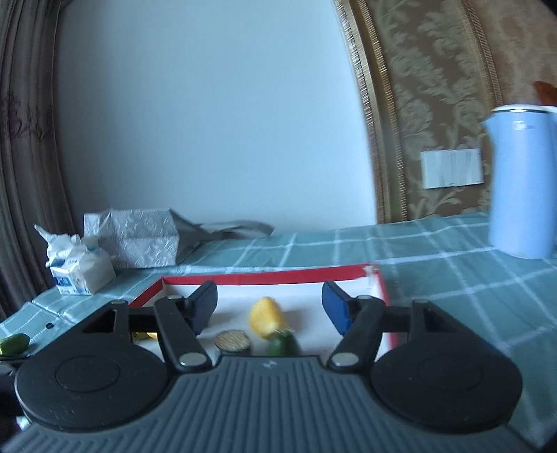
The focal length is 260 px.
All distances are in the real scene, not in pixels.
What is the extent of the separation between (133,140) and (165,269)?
560 millimetres

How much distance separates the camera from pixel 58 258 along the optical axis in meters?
0.418

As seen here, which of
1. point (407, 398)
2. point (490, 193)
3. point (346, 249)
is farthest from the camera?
point (490, 193)

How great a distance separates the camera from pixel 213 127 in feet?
2.356

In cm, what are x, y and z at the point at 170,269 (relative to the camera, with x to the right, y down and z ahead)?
(-19.6, 9.5, 48.7)

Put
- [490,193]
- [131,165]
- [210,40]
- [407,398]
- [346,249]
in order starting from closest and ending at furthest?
[407,398]
[346,249]
[490,193]
[210,40]
[131,165]

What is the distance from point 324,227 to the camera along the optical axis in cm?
71.6

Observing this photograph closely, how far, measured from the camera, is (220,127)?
0.712 metres

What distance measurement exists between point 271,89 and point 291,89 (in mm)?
56

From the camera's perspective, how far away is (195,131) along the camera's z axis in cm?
73.5

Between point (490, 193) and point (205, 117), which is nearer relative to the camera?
point (490, 193)

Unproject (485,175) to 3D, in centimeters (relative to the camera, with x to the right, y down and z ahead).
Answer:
(55.7, -12.0, 48.7)

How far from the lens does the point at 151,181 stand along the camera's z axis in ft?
2.694

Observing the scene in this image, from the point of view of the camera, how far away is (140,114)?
765 mm

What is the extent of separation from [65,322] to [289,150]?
2.150 feet

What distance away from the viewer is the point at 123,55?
0.718 meters

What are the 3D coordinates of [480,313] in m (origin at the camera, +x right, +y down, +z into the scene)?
(0.230, 0.099, 0.197)

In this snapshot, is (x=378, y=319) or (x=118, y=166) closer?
(x=378, y=319)

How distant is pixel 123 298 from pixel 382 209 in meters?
0.580

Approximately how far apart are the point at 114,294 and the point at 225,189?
448 mm

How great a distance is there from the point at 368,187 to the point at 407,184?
0.113 meters

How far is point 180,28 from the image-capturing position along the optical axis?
64.5cm

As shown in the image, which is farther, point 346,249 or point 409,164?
point 409,164
